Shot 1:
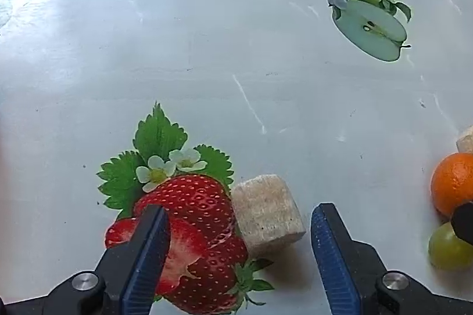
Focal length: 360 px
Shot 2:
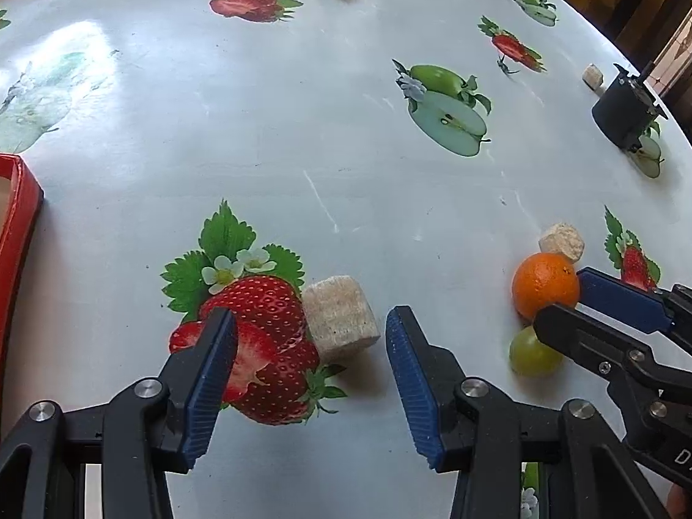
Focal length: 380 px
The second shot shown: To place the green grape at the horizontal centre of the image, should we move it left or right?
Left
